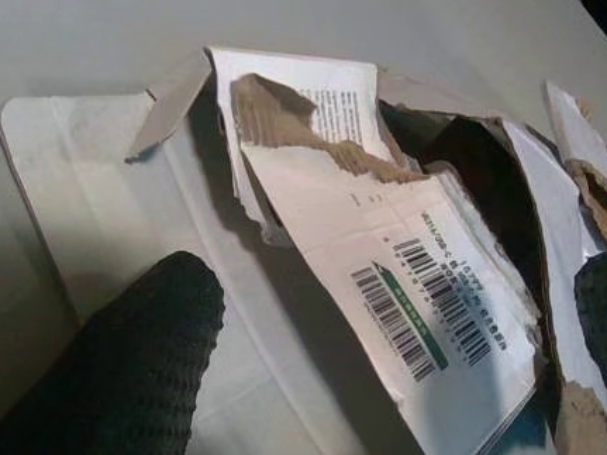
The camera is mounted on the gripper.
If you stretched a string from pixel column 307, row 357 straight to pixel column 524, row 135, how long would it be, in cm?

about 9.4 cm

Report the point-to-point distance between pixel column 420, row 28 and pixel column 317, row 221. Use cm.

about 17.4 cm

From this vantage point, how far off is pixel column 383, row 195, in cm?

about 14.0 cm

Any idea how far pixel column 235, row 109 is from pixel column 383, row 195, in cm?

about 4.1 cm

What is the depth value of pixel column 307, row 357, in cm?

about 11.8 cm

Where along the depth axis is pixel column 235, row 109, counting from the camera, in cm?

about 12.3 cm

